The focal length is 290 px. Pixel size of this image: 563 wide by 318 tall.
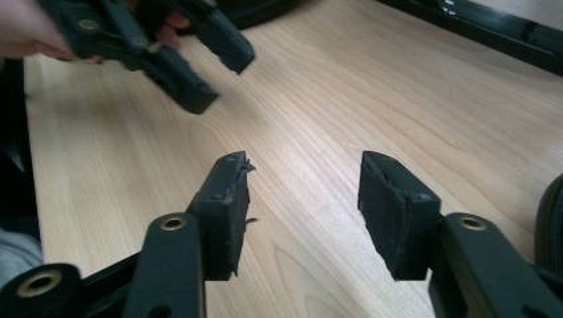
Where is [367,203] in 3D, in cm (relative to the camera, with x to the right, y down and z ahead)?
(2.8, 1.5, 9.5)

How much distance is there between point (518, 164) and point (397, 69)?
10.7cm

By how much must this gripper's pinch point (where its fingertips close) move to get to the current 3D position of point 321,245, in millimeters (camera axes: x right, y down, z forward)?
(14, 42, 49)

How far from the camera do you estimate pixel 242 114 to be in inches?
9.05

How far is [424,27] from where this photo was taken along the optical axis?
25.4cm

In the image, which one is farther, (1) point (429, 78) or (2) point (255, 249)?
(1) point (429, 78)

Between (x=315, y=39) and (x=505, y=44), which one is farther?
(x=315, y=39)

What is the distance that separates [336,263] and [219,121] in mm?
139

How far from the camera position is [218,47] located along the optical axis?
0.20 meters

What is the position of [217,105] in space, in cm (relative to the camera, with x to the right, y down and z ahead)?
(-5.3, -4.5, 24.1)

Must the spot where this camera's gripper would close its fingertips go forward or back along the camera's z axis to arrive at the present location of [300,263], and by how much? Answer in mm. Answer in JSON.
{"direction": "forward", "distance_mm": 46}

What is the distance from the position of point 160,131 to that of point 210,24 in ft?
0.31

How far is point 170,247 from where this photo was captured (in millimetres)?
61

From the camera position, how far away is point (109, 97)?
27.3cm

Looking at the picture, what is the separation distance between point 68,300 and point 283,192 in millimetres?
139

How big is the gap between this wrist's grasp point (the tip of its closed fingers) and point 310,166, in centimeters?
8.1

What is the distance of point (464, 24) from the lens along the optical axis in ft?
0.77

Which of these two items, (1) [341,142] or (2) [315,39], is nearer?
(1) [341,142]

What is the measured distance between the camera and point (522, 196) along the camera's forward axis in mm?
158

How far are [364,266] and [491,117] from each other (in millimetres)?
134

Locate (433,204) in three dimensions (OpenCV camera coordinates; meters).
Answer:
(0.037, 0.011, 0.070)

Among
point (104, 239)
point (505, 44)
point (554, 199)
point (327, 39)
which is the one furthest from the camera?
point (327, 39)

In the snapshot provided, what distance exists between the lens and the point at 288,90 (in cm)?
23.7

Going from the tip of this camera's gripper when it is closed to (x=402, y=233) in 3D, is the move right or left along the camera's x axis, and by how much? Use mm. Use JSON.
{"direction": "right", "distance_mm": 22}

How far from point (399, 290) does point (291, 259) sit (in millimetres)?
57

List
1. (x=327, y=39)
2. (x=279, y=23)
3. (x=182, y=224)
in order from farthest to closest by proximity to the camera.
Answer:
(x=279, y=23) → (x=327, y=39) → (x=182, y=224)

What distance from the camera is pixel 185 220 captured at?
6.9 centimetres
